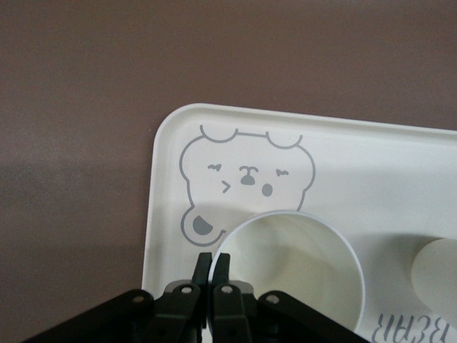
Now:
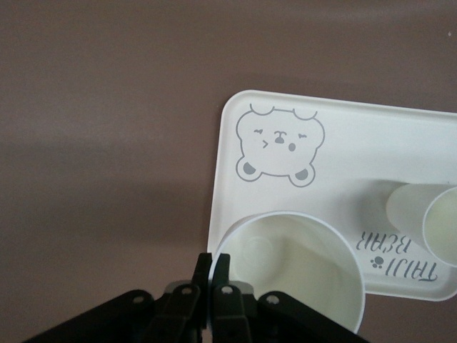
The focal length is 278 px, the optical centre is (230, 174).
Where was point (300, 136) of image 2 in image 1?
[278, 172]
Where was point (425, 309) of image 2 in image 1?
out of view
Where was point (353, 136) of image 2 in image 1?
[357, 171]
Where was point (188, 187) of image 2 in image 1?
[104, 259]
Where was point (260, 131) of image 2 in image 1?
[218, 167]
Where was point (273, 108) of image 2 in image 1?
[236, 131]
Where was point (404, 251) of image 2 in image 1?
[441, 340]
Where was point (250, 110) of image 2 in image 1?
[202, 135]
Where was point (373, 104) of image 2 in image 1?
[382, 123]
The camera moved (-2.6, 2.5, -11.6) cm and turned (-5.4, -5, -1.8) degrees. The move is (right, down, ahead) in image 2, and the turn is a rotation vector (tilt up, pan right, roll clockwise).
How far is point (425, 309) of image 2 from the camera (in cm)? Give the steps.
In image 1: out of view, so can't triangulate
Estimated depth ≈ 34.2 cm
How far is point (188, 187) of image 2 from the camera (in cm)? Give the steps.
In image 1: (104, 259)
Lens distortion: small
Without the rotation = (104, 259) rotated by (5.4, 5, 1.8) degrees = (133, 225)
Shift in x = 133 − 188 = -55 px
Pixels from centre = 133 − 230 = -97 px
Depth = (focal length × move right − pixels from centre × move ahead) / shift = (278 × (-2.6) − (-97) × (-11.6)) / (-55) = (-722.8 − 1125.2) / (-55) = -1848 / (-55) = 33.6 cm
